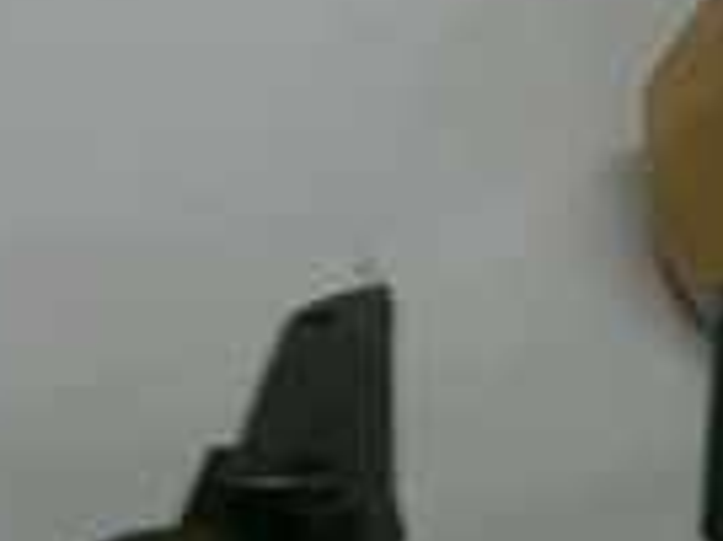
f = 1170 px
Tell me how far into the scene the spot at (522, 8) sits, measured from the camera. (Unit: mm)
244

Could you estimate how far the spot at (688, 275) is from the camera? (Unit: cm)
18.8

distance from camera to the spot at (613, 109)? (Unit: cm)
22.6

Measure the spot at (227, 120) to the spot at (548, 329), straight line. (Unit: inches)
2.8

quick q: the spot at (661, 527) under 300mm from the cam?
Yes

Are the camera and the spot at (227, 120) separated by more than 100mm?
Yes

